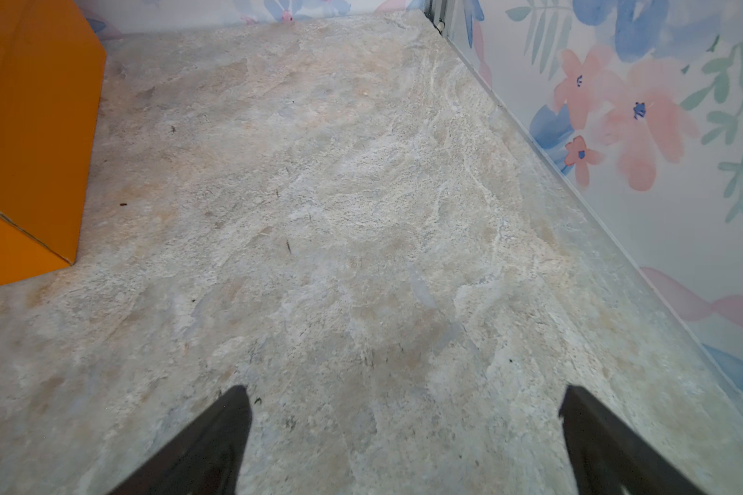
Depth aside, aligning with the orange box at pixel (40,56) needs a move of 26.8 centimetres left and 8.4 centimetres up.
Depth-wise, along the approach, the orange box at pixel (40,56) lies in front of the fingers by 18.9 centimetres.
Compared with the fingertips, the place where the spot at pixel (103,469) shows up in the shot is lower.
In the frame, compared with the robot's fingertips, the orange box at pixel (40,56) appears higher.
